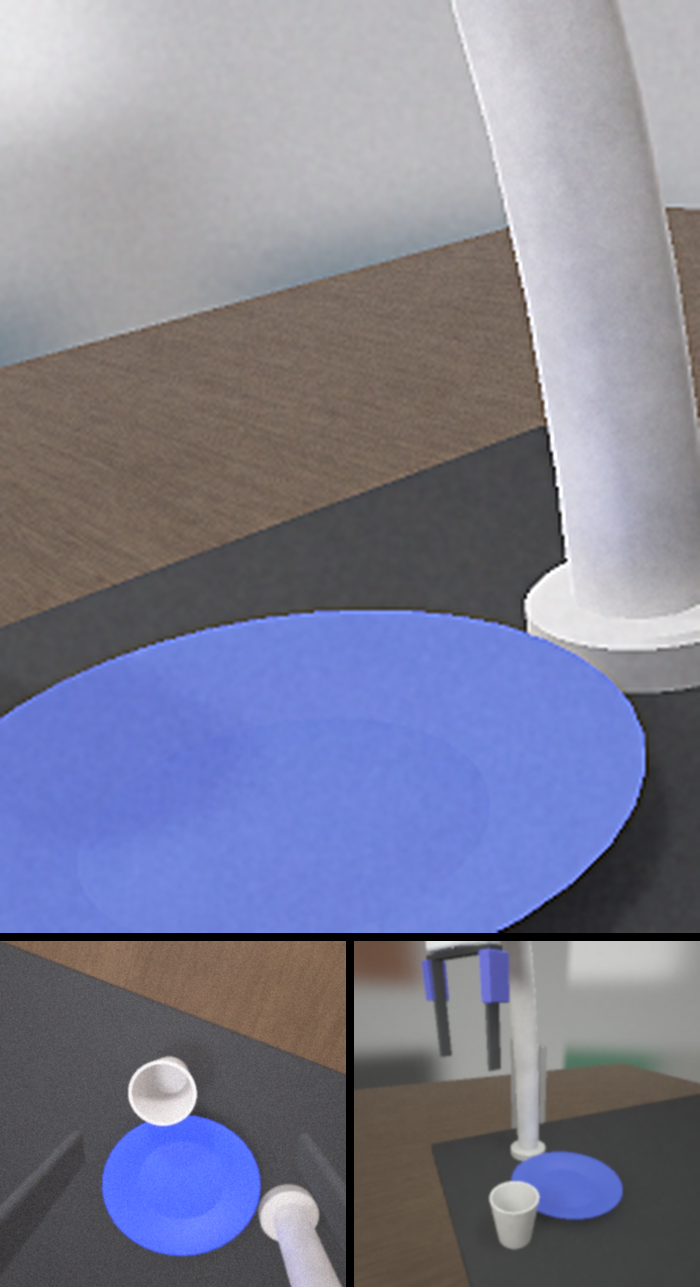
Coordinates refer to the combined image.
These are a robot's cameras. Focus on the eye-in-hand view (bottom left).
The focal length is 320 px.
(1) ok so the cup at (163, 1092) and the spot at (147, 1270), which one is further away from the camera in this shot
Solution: spot at (147, 1270)
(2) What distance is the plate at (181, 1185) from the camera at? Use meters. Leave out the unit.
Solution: 0.514
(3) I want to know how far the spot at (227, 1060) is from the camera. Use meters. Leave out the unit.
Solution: 0.439
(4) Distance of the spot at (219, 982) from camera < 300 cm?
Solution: yes
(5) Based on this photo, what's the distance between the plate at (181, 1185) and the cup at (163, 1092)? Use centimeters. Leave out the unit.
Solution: 15.1
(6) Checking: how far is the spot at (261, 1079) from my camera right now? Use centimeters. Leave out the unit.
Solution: 44.5
